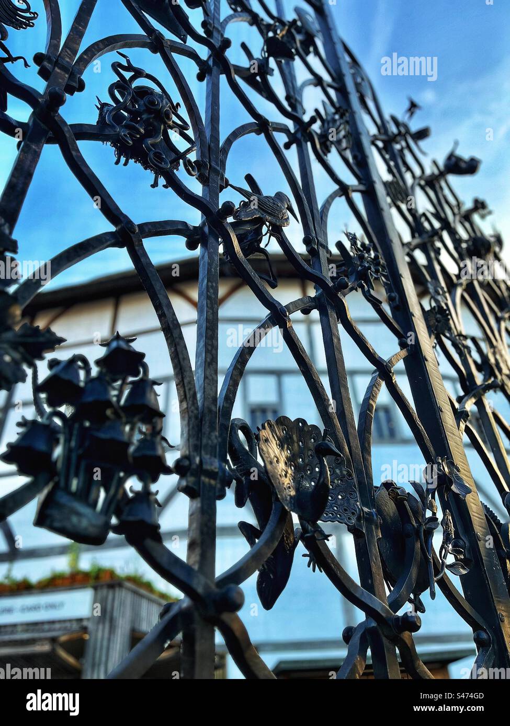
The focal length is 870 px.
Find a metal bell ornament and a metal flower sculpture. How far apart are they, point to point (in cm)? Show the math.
Metal bell ornament: pixel (143, 399), depth: about 67.8 cm
Metal flower sculpture: pixel (144, 123), depth: about 89.7 cm
Difference across the image: about 27.9 cm
Depth difference = 89.7 - 67.8 = 21.9 cm
Distance = sqrt(difference across the image^2 + depth difference^2) = sqrt(27.9^2 + 21.9^2) = 35.5 cm
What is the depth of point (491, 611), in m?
1.003
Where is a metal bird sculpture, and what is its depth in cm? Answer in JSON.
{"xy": [262, 511], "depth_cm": 81.0}
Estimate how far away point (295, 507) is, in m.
0.795
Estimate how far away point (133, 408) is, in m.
0.678
